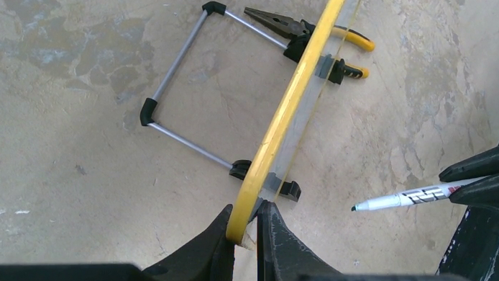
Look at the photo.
[request] Tell me the sideways distance I'd have to cover to line up with the grey metal rod @ (205,14).
[reply] 5.8 cm left.
[request] The gripper needs to line up with the marker; what side-to-side move does that take?
[reply] 11.6 cm right.
[request] What's the range from the camera to the grey metal rod @ (205,14)?
[reply] Roughly 32.9 cm.
[request] How much more must the gripper move forward for its fingers to be level with the marker?
[reply] Roughly 3.4 cm.
